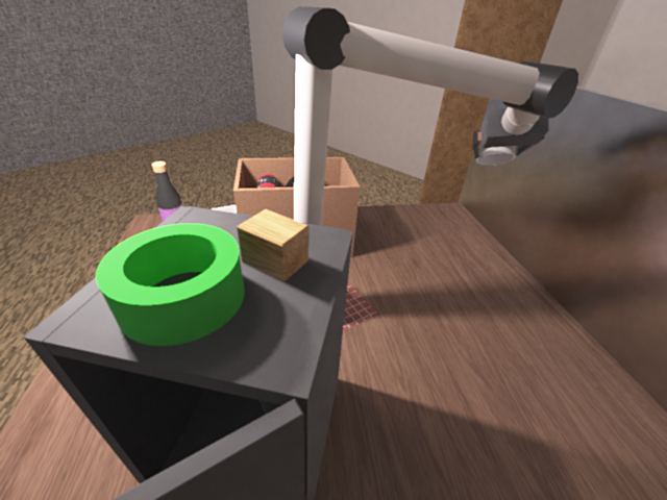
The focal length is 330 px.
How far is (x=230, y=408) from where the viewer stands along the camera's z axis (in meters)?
0.550

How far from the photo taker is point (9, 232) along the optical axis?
207.2cm

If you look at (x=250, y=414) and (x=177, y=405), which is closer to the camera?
(x=177, y=405)

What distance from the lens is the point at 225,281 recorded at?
0.896ft

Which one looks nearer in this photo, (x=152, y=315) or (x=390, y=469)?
(x=152, y=315)

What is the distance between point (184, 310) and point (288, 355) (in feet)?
0.291

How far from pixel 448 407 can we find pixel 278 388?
46.2cm

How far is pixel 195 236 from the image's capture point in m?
0.318

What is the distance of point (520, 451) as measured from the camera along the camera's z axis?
0.535 meters

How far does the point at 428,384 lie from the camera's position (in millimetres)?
623

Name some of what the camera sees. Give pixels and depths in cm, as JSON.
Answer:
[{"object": "block", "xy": [273, 244], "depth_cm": 31.6}, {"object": "bowl", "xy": [495, 157], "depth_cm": 82.9}]

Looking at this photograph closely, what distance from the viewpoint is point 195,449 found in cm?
49.8

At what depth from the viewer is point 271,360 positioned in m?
0.263

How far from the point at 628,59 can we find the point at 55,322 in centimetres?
273.9

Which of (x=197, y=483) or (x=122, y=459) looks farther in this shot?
(x=122, y=459)

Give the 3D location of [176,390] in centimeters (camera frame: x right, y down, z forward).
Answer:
(-23.1, 20.6, 48.1)

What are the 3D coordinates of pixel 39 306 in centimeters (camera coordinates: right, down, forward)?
(-143.9, 27.8, 159.7)

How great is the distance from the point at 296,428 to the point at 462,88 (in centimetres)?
50.5
